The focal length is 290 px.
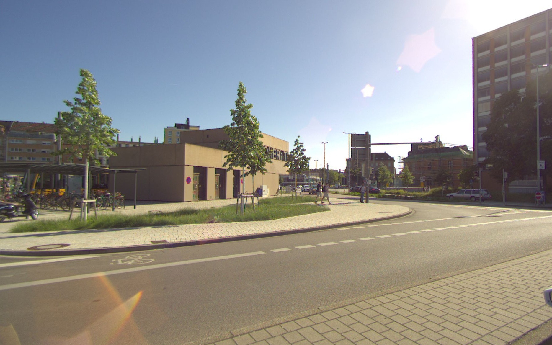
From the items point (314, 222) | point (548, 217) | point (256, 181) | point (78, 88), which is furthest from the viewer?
point (256, 181)

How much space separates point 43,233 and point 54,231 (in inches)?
16.9

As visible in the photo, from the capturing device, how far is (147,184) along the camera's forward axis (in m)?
24.8

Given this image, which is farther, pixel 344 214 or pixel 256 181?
pixel 256 181

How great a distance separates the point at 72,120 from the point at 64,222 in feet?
11.6

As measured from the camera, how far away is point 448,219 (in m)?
11.8

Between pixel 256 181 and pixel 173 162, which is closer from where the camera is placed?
pixel 173 162

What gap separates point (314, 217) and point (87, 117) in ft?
32.5

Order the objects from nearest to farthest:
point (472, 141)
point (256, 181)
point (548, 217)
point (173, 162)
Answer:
point (548, 217), point (173, 162), point (256, 181), point (472, 141)

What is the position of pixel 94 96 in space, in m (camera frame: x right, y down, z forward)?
(-7.27, -2.90, 11.63)

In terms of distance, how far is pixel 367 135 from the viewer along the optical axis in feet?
87.9

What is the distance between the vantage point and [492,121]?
45.2 metres

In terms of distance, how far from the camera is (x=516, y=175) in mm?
48857

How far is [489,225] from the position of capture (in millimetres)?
9908

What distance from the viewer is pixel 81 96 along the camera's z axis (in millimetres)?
11441

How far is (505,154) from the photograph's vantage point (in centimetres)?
4523

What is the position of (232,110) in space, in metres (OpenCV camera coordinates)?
(-2.09, -2.81, 13.83)

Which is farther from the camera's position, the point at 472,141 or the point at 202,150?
the point at 472,141

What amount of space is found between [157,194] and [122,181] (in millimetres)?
4443

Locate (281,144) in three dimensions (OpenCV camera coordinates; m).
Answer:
(0.78, -3.77, 41.18)

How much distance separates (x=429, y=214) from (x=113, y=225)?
43.8 ft

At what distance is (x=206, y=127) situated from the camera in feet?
110

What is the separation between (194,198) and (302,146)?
10649 mm
